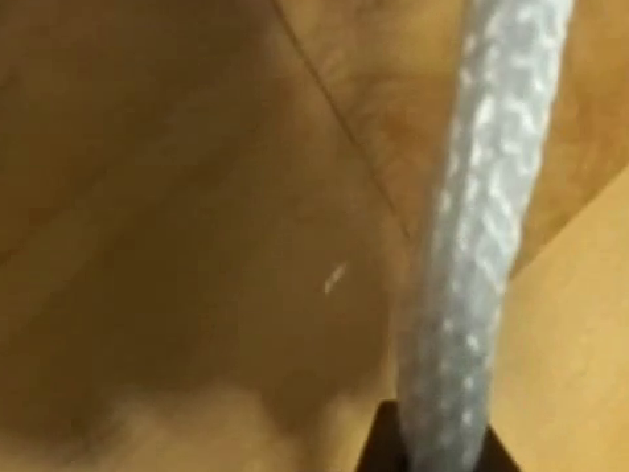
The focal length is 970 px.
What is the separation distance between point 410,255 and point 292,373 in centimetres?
3.2

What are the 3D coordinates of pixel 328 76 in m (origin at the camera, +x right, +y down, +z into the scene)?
(0.002, -0.027, 0.167)

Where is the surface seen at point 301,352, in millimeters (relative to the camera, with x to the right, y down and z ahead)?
(-3, 22, 182)

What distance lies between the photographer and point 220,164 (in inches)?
6.31

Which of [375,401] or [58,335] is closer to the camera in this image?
[58,335]

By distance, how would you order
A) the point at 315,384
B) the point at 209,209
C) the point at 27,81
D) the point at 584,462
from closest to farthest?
the point at 27,81 < the point at 209,209 < the point at 315,384 < the point at 584,462

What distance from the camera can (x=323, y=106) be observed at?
16.8 centimetres

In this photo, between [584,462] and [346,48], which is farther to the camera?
[584,462]

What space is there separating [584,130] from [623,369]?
0.07 meters

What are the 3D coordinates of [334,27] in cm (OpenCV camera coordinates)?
(0.3, -3.4, 16.4)

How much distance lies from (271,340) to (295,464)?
0.098 feet

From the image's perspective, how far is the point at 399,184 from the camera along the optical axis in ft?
0.60

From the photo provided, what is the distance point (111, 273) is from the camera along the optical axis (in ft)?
0.51

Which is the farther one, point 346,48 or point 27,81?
point 346,48

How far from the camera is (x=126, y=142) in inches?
5.91

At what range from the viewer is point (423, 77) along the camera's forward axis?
6.99 inches

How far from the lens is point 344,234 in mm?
179

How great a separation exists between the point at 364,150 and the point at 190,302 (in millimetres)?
41

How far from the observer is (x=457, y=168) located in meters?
0.14

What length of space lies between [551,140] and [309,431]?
0.07 meters

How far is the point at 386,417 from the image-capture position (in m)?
0.15

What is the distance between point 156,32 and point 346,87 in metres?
0.04

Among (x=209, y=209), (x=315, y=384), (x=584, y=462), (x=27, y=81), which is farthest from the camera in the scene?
(x=584, y=462)
